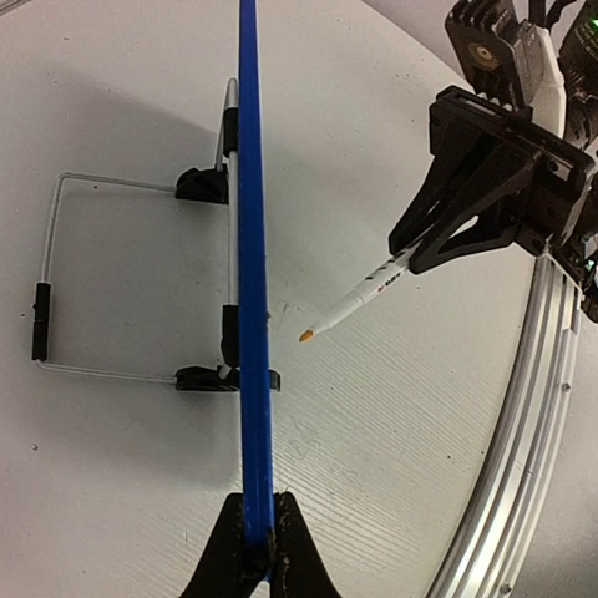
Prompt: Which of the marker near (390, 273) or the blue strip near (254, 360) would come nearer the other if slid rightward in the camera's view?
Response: The blue strip.

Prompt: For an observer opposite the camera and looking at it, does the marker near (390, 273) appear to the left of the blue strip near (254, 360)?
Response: Yes.

